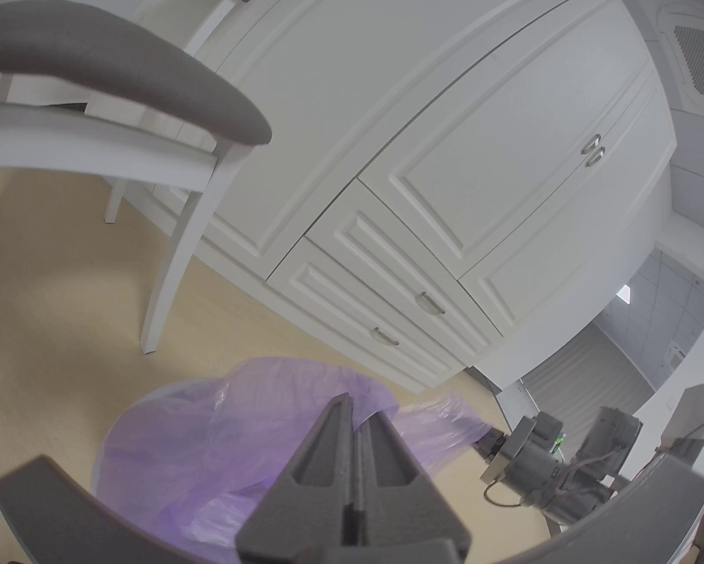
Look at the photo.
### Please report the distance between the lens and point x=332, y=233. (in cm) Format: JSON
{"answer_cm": 53.6}

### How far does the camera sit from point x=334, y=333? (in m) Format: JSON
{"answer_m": 0.716}

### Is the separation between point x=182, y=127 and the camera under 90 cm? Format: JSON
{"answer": true}

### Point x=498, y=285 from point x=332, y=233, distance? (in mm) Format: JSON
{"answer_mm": 528}

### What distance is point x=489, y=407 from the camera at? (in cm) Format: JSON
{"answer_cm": 159.0}

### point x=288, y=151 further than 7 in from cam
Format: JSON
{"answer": true}

